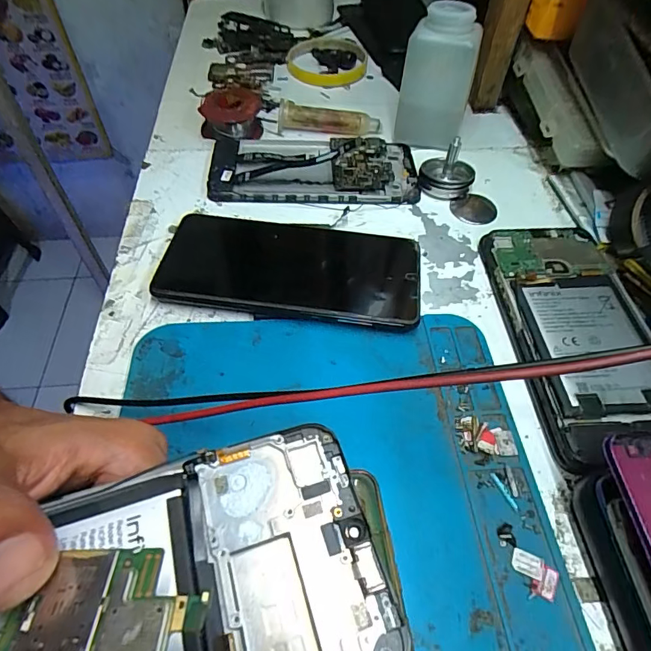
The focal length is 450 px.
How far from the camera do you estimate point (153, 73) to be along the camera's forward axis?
127.8 cm

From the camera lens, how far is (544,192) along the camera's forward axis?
0.345 m

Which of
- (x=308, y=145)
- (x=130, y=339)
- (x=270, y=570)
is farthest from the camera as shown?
(x=308, y=145)

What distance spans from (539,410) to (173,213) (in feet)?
0.868

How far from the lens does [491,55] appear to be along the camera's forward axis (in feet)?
1.258

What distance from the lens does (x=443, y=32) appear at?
1.042 feet

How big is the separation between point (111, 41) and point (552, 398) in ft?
4.750

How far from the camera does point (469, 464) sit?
0.701ft

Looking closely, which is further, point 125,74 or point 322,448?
point 125,74

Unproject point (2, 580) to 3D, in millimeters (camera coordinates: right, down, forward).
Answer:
(-65, 52, 90)

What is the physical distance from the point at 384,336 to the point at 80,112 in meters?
1.463

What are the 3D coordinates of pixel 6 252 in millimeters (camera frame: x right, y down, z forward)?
(-1155, -264, 1613)

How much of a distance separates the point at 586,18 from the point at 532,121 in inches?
3.17

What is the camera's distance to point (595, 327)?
24.5 centimetres

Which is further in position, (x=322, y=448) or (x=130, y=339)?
(x=130, y=339)

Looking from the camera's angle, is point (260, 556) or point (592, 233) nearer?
point (260, 556)

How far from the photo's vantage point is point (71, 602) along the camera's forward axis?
9.5 centimetres

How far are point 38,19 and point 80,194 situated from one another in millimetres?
533

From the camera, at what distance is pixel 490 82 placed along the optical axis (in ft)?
1.337

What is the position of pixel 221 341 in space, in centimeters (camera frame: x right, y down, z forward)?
(-5.9, 0.9, 25.2)

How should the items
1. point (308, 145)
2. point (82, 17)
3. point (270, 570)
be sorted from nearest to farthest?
point (270, 570), point (308, 145), point (82, 17)

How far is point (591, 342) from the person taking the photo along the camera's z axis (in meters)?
0.240

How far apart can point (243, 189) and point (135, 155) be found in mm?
1320
